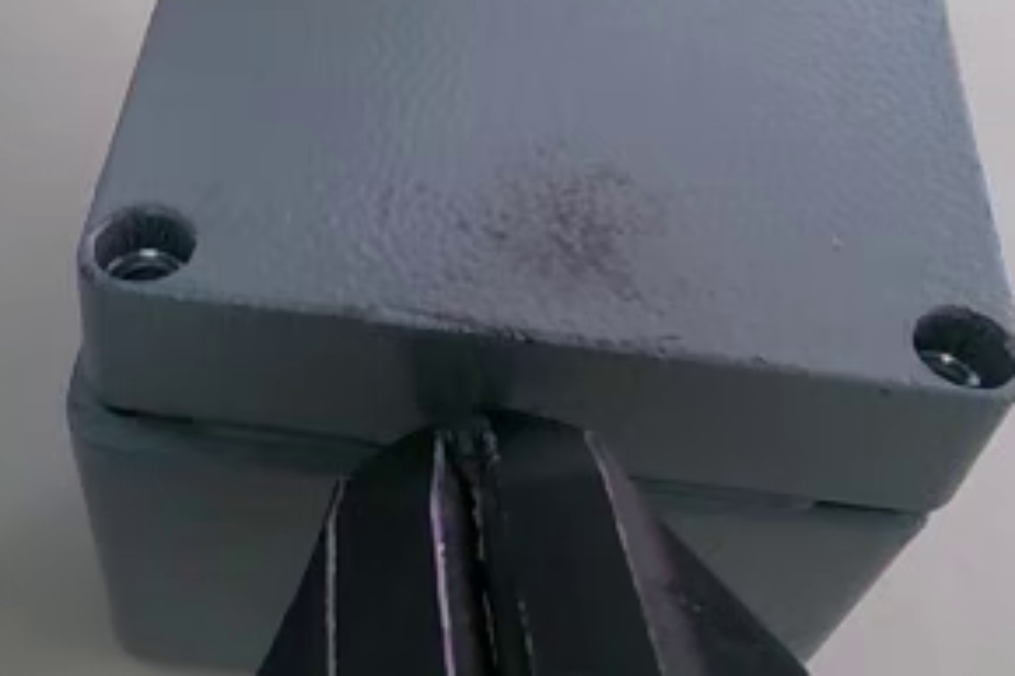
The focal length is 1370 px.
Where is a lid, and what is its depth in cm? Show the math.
Pixel: (554, 89)
Opposite edges: (137, 70), (983, 183)
Size in the image = √((983 - 137)² + (183 - 70)²) = 854 px
Real size ≈ 6.7 cm
Distance = focal length · real size / size in the image = 1370 · 6.7 / 854 = 10.7 cm
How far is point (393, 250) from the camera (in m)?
0.10
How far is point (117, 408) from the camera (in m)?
0.10
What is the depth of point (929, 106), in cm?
11.2
